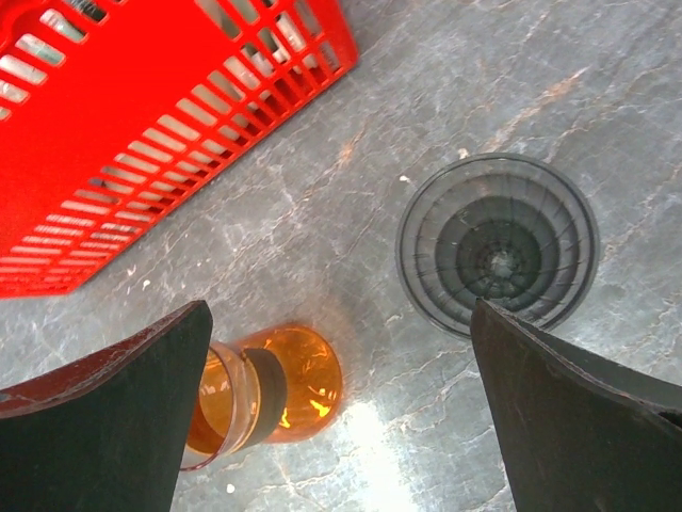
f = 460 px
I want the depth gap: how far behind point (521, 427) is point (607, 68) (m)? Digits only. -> 0.204
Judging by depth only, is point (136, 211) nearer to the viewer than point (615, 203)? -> no
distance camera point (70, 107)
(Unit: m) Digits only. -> 0.271
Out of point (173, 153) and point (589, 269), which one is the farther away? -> point (173, 153)
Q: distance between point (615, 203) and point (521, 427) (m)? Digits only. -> 0.246
